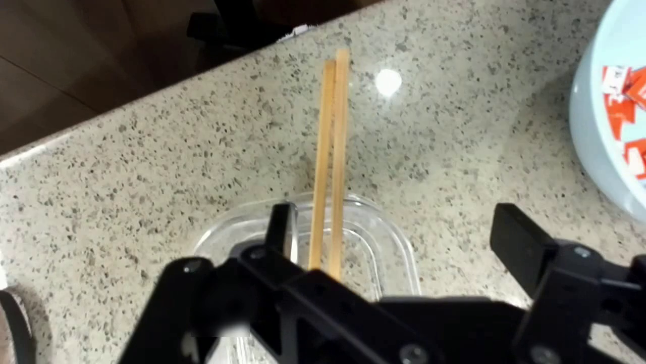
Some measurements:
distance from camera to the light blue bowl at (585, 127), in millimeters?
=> 220
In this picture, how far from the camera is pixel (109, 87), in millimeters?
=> 712
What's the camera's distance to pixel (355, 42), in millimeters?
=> 284
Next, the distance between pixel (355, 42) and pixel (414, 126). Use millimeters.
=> 80
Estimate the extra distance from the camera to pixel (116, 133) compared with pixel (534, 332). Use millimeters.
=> 196
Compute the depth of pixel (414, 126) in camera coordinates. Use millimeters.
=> 274
